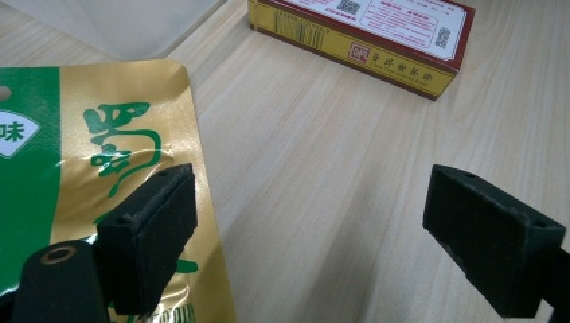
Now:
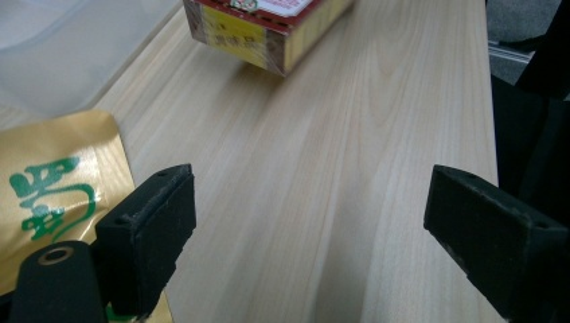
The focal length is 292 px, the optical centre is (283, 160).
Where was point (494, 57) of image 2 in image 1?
hidden
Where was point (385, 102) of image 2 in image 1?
[466, 97]
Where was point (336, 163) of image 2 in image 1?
[410, 151]
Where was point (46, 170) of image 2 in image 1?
[118, 110]
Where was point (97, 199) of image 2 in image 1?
[162, 148]
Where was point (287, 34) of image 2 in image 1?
moved
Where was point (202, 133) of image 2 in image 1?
[272, 99]
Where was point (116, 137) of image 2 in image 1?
[186, 90]
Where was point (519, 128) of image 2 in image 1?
out of view
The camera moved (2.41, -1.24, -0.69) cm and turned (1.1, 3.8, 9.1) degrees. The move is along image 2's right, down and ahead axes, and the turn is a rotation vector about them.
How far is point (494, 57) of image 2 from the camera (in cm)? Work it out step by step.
Same point in image 1: hidden, so can't triangulate
Depth ≈ 120.5 cm
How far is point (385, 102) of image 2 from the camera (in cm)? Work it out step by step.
Same point in image 1: (466, 97)
Lens distortion: small
Without the rotation = (466, 97) rotated by (-1.1, -3.8, -9.1) degrees = (428, 80)
Shift in x = 428 - 385 = 43 px
Pixels from centre = 428 - 283 = 145 px
Depth = (focal length · move right - pixels from centre · move ahead) / shift = (292 · 2.41 - 145 · (-0.69)) / 43 = (703.72 - (-100.05)) / 43 = 803.77 / 43 = 18.7 cm
